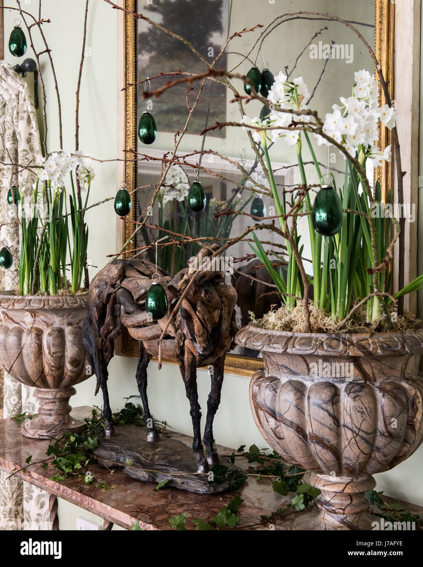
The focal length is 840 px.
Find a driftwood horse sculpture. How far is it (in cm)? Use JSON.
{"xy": [181, 337], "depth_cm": 129.4}
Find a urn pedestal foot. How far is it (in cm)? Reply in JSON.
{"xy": [340, 503], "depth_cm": 114.2}
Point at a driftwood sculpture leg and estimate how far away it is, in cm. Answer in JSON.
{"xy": [195, 406], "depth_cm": 131.9}
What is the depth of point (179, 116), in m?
1.597
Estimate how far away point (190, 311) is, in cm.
124.9
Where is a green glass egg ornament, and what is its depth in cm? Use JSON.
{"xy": [327, 211], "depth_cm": 98.2}
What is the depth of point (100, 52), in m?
1.814
